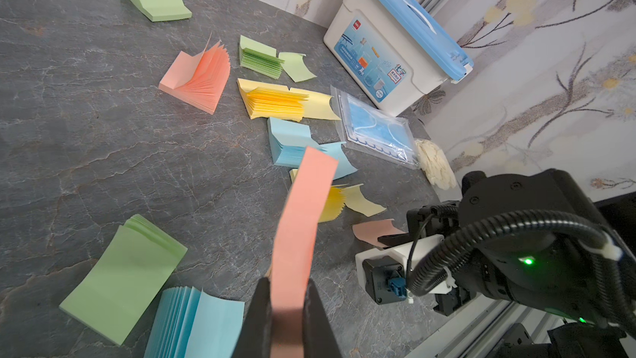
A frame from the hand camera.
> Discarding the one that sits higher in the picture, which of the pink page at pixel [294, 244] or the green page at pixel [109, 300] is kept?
The green page
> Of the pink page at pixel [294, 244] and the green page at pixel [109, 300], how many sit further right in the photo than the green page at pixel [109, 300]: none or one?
One
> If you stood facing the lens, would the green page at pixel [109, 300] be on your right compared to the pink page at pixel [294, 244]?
Yes
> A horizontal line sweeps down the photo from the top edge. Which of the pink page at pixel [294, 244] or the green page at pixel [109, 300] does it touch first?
The pink page
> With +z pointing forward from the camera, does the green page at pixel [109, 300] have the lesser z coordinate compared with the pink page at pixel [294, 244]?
No
